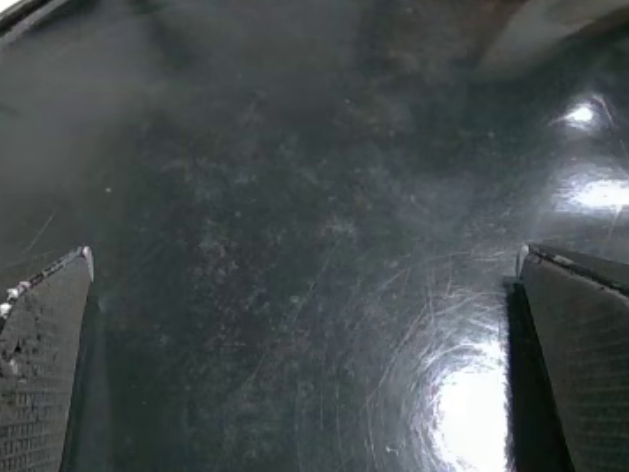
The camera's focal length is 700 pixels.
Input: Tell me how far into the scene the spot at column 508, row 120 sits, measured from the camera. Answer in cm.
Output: approximately 13.6 cm
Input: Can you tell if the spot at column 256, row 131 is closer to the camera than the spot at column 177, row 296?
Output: no
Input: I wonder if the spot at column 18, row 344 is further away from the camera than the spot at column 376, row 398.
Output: no
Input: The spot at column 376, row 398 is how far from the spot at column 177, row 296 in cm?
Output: approximately 3.4 cm
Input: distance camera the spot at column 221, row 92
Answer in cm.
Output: approximately 13.9 cm
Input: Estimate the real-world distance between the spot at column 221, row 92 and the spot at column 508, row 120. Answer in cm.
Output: approximately 5.6 cm
